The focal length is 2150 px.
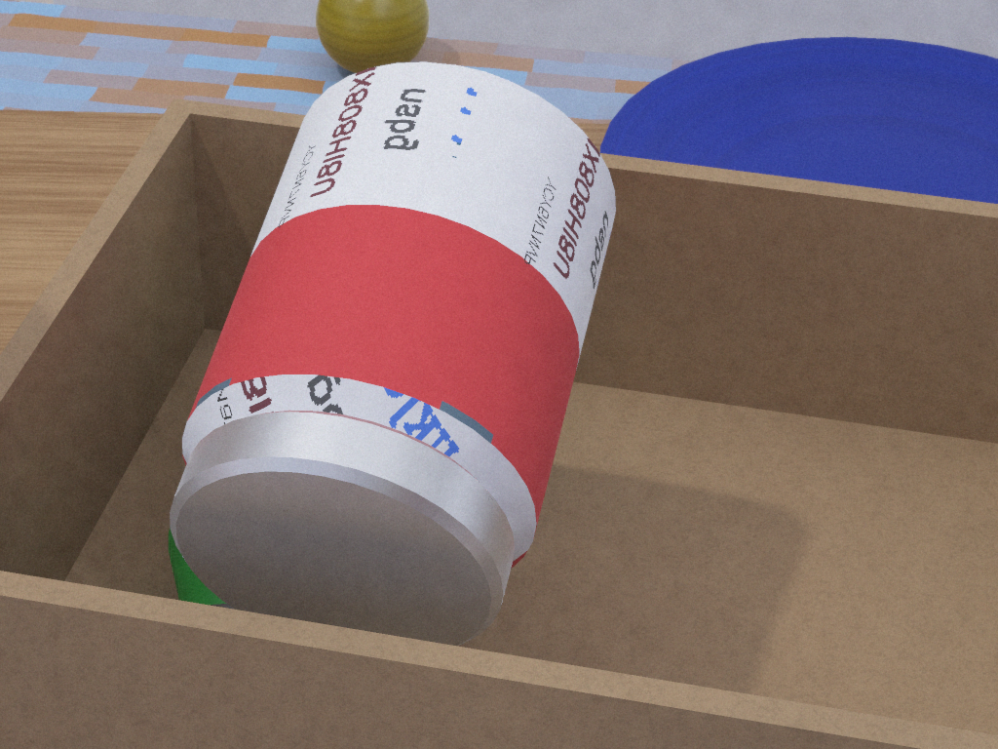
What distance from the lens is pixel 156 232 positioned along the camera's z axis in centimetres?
57.3

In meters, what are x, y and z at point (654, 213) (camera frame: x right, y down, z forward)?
(0.042, -0.043, 0.575)

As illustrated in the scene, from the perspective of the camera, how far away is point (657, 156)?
0.696 metres

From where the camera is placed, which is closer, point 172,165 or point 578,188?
point 578,188

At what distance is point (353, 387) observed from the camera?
16.46 inches

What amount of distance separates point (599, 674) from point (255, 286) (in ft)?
0.356

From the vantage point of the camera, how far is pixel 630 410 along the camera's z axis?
60.4 cm

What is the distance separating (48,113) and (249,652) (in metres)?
0.356

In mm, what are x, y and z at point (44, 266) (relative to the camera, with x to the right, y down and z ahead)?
(-139, -33, 659)

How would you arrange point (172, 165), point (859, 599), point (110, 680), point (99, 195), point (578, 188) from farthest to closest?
1. point (99, 195)
2. point (172, 165)
3. point (859, 599)
4. point (578, 188)
5. point (110, 680)

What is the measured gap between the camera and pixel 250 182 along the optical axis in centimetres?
59.6

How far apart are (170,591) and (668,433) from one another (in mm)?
146

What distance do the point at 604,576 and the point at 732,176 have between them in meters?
0.111

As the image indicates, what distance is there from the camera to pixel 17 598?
0.431 m

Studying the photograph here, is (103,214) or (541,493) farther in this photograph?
(103,214)

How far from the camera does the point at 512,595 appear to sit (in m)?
0.541

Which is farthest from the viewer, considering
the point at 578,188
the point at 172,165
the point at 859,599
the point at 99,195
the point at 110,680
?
the point at 99,195

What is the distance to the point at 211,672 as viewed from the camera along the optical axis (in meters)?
0.431

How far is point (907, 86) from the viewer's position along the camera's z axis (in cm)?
74.0

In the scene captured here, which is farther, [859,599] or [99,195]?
[99,195]

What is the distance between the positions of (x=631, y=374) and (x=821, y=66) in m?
0.189

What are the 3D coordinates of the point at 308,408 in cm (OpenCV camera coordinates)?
(-3.7, 0.7, 42.1)
